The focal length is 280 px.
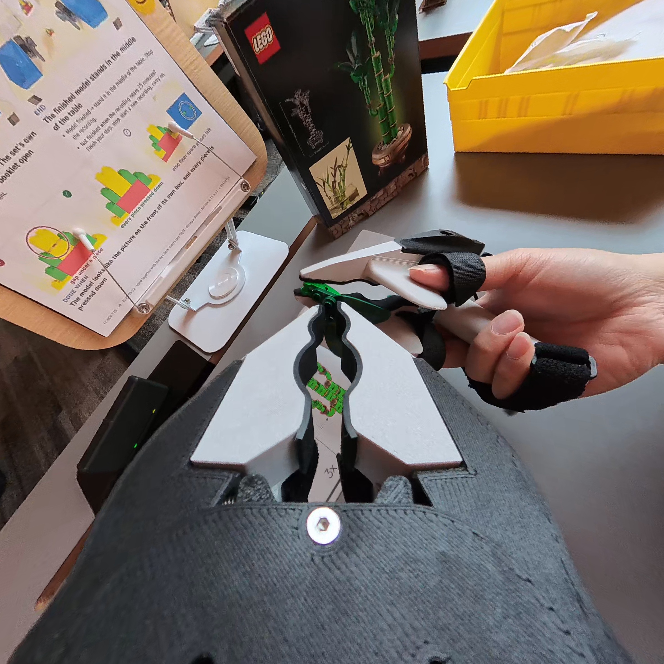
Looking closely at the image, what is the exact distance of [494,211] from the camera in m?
0.370

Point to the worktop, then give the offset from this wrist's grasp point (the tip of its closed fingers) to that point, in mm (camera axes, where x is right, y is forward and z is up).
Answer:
[538, 222], offset (254, 188, 119)

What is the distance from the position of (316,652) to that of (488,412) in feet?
0.938

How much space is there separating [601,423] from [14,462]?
2.597m

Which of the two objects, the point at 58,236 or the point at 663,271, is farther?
the point at 58,236

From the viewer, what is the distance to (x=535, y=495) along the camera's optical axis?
0.058 metres

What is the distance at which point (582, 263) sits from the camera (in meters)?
0.145

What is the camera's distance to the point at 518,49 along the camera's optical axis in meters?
0.438

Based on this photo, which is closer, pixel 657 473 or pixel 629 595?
pixel 629 595

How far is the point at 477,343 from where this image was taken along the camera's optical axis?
158mm

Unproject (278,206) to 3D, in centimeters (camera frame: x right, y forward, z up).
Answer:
(-10.5, 54.9, 24.8)

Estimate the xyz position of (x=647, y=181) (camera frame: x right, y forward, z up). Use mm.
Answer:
(357, 315, 171)

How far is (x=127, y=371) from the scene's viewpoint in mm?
497

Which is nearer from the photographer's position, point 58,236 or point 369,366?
point 369,366

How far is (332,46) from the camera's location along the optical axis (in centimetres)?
28.2

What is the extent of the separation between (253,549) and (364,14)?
42.3 centimetres

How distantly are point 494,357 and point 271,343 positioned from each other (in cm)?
12.3

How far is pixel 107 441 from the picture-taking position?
1.212 ft
